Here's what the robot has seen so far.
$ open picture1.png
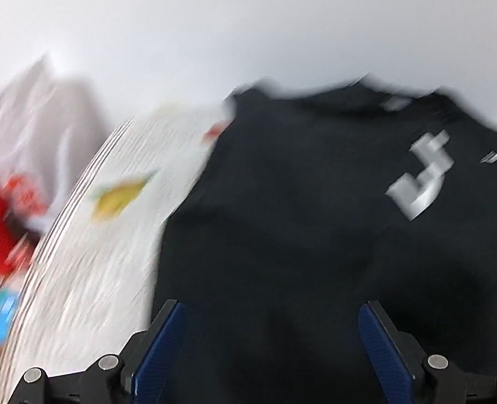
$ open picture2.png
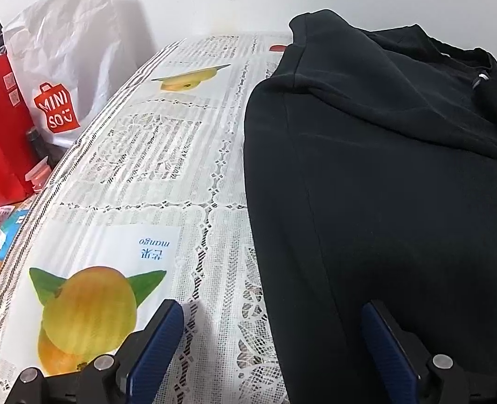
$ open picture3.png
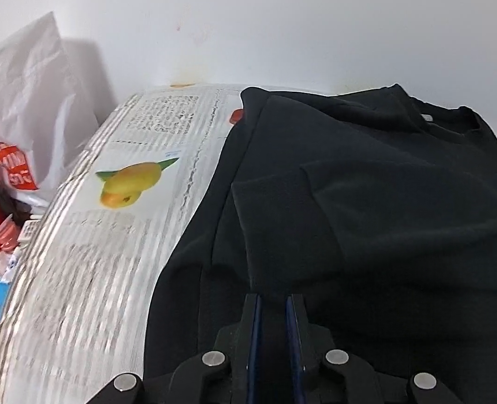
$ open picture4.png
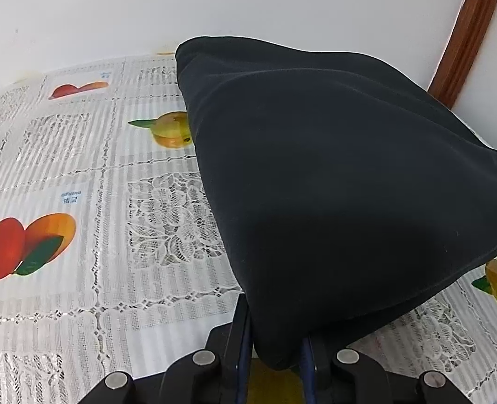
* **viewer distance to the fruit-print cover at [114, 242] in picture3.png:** 20.3 cm.
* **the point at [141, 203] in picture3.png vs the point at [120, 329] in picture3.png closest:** The point at [120, 329] in picture3.png.
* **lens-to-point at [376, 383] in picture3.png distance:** 5.8 cm.
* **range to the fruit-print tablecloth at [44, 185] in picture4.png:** 19.0 cm.
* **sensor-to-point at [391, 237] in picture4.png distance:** 10.6 cm.
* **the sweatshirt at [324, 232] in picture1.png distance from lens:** 21.1 cm.
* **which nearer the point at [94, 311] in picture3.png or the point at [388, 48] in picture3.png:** The point at [94, 311] in picture3.png.
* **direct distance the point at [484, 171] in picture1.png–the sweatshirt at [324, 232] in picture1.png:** 26.7 cm.
